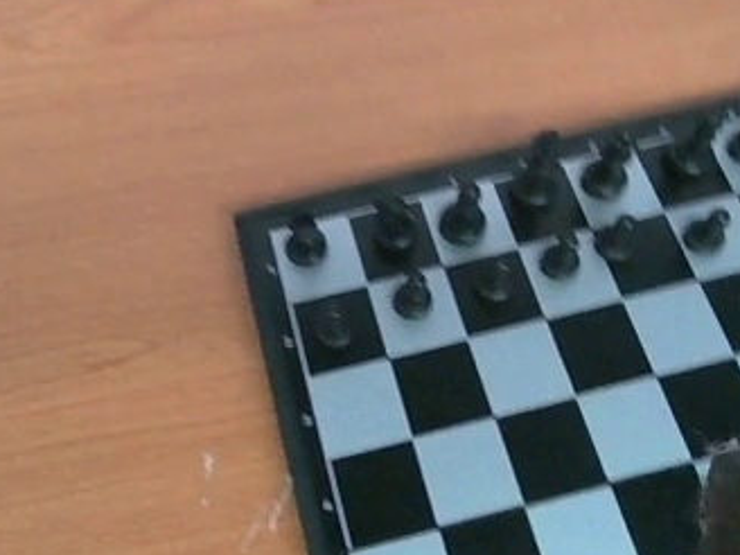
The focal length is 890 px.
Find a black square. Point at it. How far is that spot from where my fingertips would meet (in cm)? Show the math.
Where the fingertips would meet: pixel (294, 507), depth ≈ 9.5 cm
Black square: pixel (598, 344), depth ≈ 33.7 cm
Forward = object depth - fingertip depth = 33.7 - 9.5 = 24.2 cm
Right of the fingertips ≈ 11.9 cm
Down from the fingertips ≈ 2.5 cm
Distance = sqrt(forward^2 + right^2 + down^2) = sqrt(24.2^2 + 11.9^2 + 2.5^2) = 27.1 cm
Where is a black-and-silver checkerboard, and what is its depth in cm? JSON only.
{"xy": [499, 465], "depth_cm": 31.8}
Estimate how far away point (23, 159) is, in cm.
41.6
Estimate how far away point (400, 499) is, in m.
0.316
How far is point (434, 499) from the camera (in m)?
0.314
